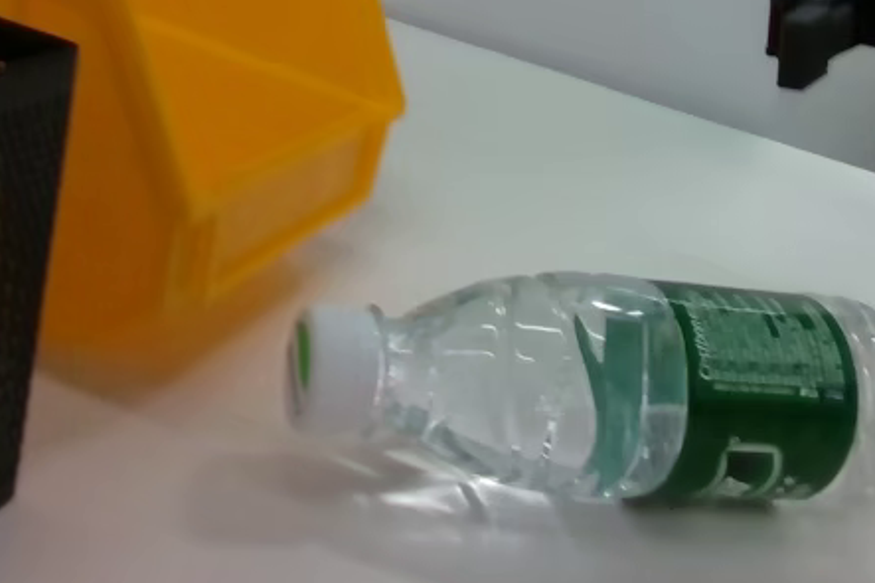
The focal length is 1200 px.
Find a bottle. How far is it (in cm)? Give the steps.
Position in the image: (587, 386)
Edges: (599, 496), (614, 277)
Apparent size = √((614 − 599)² + (496 − 277)²) = 220 px
Physical size ≈ 5.8 cm
Distance = focal length × physical size ÷ apparent size = 1200 × 5.8 ÷ 220 = 31.6 cm
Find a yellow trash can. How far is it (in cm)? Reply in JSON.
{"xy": [236, 107], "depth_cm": 42.2}
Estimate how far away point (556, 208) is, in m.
0.542
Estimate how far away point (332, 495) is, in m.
0.307
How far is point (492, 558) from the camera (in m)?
0.299
